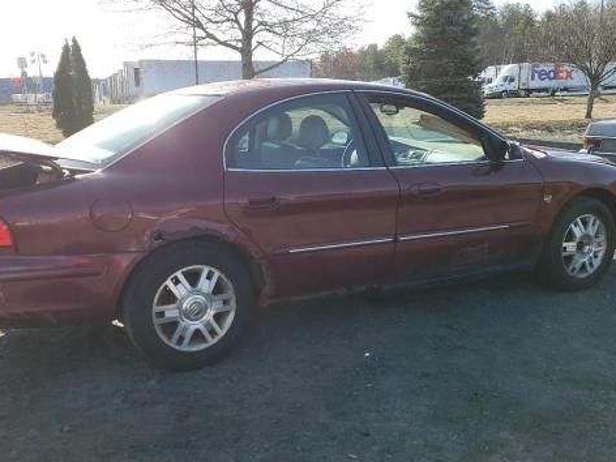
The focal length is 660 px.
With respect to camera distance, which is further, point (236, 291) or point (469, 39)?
point (469, 39)

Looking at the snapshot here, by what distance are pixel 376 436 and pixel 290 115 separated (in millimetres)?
1913

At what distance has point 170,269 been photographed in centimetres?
345

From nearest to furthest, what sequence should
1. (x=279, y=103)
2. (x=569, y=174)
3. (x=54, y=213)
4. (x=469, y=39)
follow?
1. (x=54, y=213)
2. (x=279, y=103)
3. (x=569, y=174)
4. (x=469, y=39)

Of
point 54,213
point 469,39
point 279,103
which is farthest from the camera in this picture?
point 469,39

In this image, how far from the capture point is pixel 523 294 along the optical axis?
195 inches

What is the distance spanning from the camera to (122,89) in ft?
181

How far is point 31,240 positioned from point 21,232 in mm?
61

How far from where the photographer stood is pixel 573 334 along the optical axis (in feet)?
13.9

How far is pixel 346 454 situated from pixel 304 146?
1865 millimetres

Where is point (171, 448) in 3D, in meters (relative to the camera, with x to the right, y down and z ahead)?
(-0.60, 0.96, 2.91)

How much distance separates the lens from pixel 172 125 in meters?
3.66

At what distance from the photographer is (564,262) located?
494cm

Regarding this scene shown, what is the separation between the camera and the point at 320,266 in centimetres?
392

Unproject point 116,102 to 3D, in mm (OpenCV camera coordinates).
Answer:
(-17116, -11511, 58497)

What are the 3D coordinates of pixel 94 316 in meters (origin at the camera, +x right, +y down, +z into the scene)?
(-1.11, 0.44, 3.41)

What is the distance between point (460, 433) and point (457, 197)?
174 cm

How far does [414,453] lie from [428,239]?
5.46 ft

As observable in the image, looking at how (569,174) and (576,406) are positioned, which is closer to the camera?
(576,406)

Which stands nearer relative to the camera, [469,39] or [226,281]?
[226,281]

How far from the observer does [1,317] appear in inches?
127

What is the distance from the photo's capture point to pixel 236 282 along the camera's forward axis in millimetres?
3655

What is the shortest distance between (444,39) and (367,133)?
1912cm
